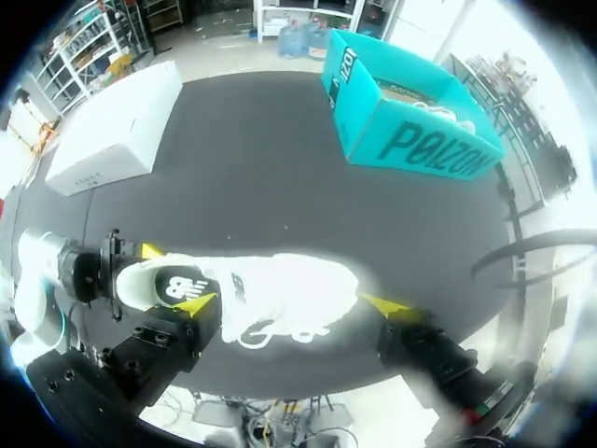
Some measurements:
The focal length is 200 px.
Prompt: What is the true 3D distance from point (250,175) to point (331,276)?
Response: Approximately 0.202 metres.

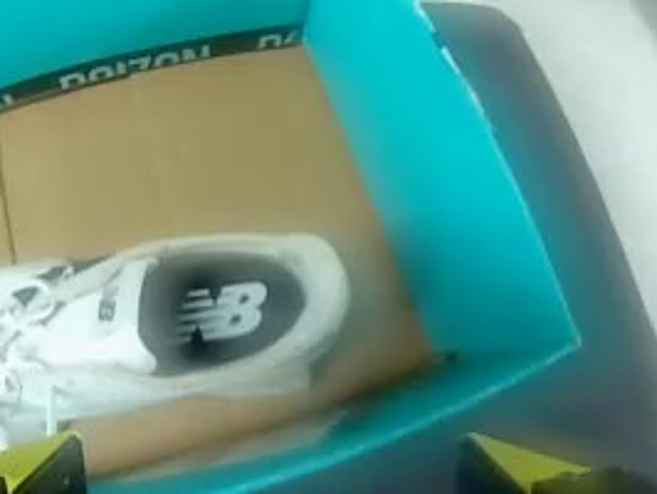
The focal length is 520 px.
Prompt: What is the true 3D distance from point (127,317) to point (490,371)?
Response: Approximately 0.166 metres.

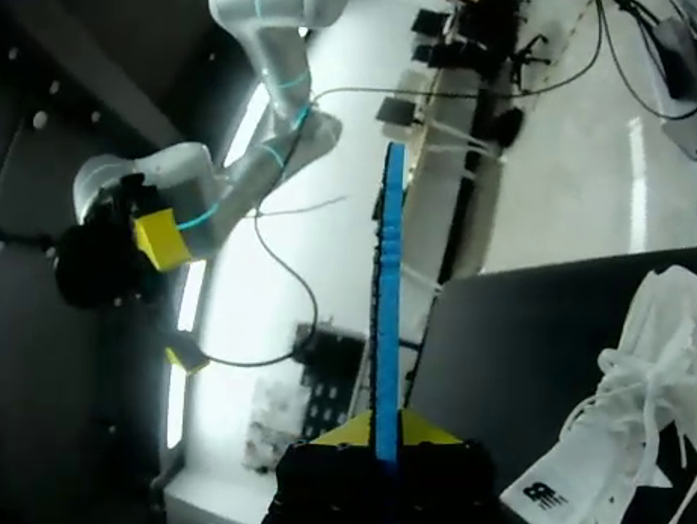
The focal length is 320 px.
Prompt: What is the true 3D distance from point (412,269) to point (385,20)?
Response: Approximately 3.412 metres.

